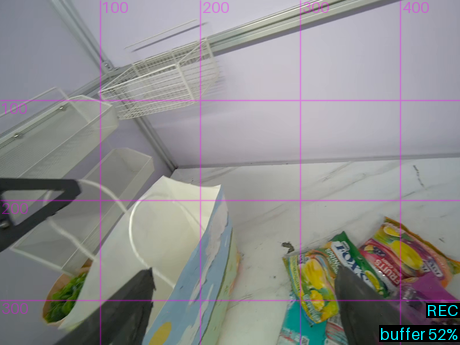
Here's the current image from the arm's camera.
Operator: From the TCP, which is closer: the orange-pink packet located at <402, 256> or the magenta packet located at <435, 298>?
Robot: the magenta packet
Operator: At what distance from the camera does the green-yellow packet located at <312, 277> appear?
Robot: 37.2 centimeters
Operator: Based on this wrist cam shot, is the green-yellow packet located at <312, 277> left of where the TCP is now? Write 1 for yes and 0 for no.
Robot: 0
